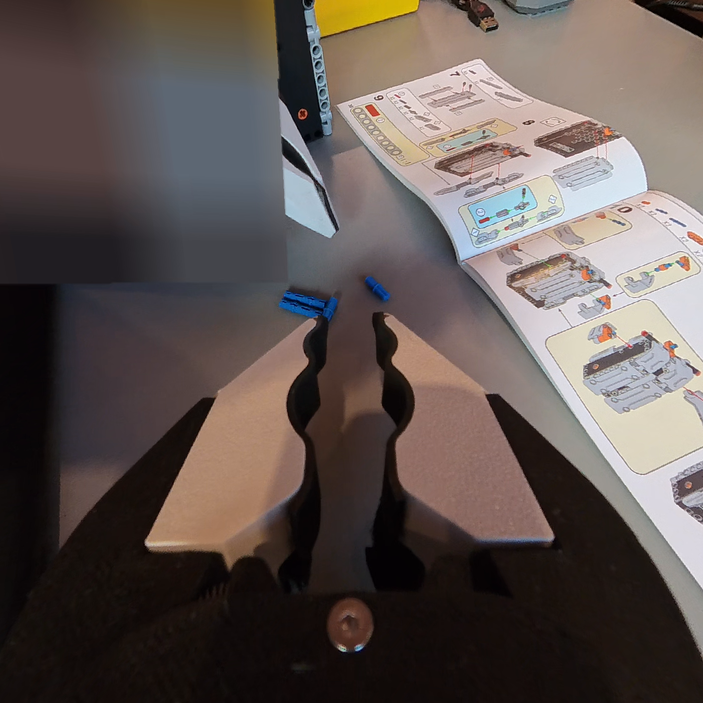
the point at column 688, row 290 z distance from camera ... 7 in
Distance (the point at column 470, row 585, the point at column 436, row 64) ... 15 in
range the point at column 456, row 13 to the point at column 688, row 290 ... 13 in
